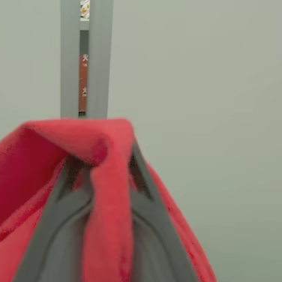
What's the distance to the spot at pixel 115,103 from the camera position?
Around 0.635m
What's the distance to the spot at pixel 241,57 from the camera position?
Around 0.708m
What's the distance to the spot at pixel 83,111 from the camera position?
Around 0.622m
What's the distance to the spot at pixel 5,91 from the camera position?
Around 0.555m
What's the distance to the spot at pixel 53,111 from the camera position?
Around 0.596m
